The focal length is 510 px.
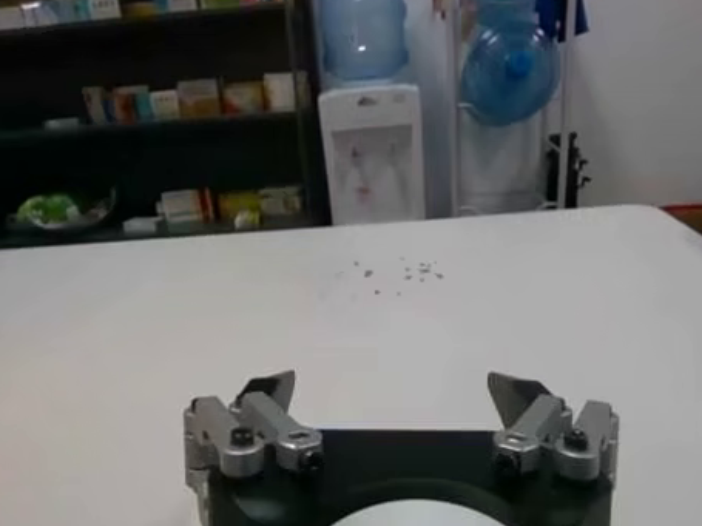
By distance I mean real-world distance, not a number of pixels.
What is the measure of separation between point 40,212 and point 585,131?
196.5 centimetres

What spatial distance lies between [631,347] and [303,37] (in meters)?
1.686

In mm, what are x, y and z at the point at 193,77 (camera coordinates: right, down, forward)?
(-571, -672, 1850)

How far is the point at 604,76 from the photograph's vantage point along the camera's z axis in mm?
1706

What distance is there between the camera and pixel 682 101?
171.1 cm

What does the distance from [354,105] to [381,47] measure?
20.4 centimetres

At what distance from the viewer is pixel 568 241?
20.02 inches

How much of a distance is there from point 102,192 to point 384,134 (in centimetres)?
120.6

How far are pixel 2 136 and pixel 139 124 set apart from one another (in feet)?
1.665

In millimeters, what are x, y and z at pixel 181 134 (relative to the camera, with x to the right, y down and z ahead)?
(-632, -477, 1902)

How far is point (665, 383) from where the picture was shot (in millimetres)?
300

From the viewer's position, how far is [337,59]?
1.536 meters

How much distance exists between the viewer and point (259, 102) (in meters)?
1.764

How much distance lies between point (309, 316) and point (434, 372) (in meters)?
0.130

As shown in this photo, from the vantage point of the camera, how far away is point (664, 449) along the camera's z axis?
0.254 metres

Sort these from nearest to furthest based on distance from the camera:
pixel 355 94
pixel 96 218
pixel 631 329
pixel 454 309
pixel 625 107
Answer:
pixel 631 329 < pixel 454 309 < pixel 355 94 < pixel 625 107 < pixel 96 218

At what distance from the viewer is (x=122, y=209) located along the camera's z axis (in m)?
2.037

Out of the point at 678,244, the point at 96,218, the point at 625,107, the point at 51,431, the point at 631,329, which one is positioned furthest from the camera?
the point at 96,218

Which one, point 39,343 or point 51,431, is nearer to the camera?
point 51,431

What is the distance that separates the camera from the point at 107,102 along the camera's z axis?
1861 millimetres

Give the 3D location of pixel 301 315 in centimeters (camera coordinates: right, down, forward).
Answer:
(-4.1, 4.4, 42.9)

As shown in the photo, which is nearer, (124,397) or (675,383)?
(675,383)

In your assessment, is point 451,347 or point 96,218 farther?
point 96,218
